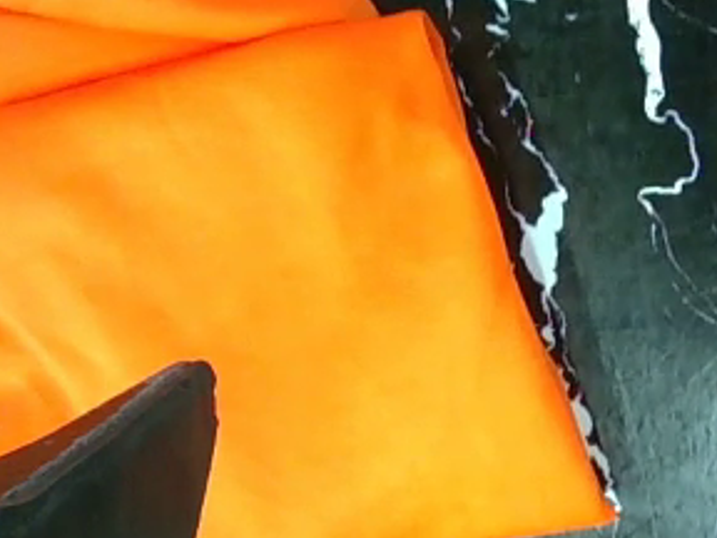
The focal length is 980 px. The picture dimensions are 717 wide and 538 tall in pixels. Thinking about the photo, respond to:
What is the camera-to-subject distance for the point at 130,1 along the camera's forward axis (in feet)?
0.859

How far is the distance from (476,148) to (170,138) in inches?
3.26

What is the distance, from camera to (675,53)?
24.8cm

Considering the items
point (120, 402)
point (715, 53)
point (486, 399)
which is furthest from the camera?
point (486, 399)

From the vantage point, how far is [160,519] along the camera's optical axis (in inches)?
5.16

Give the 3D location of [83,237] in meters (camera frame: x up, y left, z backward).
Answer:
(0.009, 0.075, -0.284)

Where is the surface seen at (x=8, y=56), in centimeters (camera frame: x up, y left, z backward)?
(5.9, 9.5, -28.4)

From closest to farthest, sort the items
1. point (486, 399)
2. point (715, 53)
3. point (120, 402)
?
point (120, 402) → point (715, 53) → point (486, 399)

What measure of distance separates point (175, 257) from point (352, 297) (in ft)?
0.168

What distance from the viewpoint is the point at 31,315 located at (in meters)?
0.299

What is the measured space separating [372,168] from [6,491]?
0.167 m

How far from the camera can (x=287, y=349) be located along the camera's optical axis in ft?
0.910

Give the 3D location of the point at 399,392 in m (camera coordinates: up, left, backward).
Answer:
(-0.034, -0.012, -0.271)

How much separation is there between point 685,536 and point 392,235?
0.125 metres

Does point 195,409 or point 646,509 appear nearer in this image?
point 195,409

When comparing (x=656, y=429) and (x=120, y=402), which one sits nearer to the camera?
(x=120, y=402)

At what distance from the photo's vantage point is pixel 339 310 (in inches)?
10.62

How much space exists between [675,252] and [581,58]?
59mm

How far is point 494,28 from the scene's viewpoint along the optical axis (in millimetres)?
265

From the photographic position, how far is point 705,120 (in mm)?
249

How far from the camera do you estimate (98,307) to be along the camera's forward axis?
29.2 centimetres

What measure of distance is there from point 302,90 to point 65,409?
128 mm

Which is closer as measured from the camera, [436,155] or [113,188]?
[436,155]
